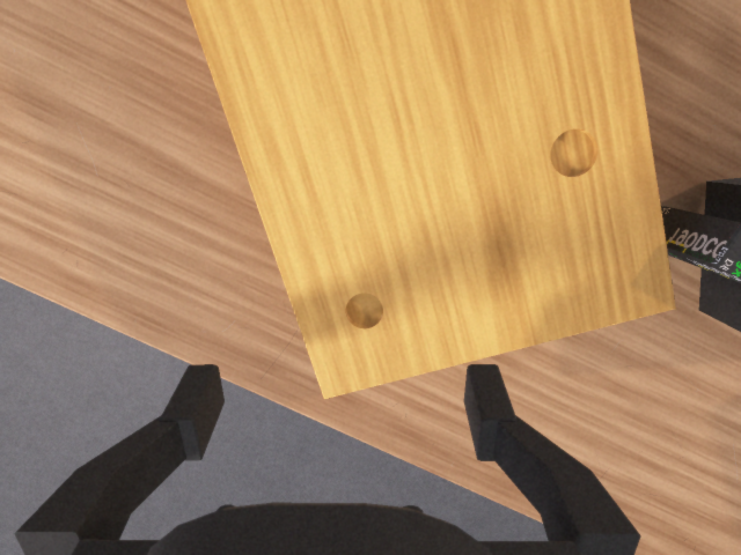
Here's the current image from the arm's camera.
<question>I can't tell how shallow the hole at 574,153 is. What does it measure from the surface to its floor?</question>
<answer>approximately 0.4 cm</answer>
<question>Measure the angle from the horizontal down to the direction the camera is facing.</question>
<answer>approximately 75 degrees</answer>
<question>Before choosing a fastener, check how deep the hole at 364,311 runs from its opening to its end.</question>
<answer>approximately 0.4 cm</answer>
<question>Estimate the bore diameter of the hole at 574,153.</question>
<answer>approximately 1.5 cm</answer>
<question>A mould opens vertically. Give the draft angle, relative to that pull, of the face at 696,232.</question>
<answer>approximately 0 degrees</answer>
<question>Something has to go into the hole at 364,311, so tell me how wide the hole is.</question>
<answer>approximately 1.3 cm</answer>
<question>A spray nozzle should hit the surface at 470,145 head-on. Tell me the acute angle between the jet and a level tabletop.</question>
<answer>approximately 90 degrees</answer>
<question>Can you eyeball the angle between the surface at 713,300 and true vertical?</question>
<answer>approximately 0 degrees</answer>
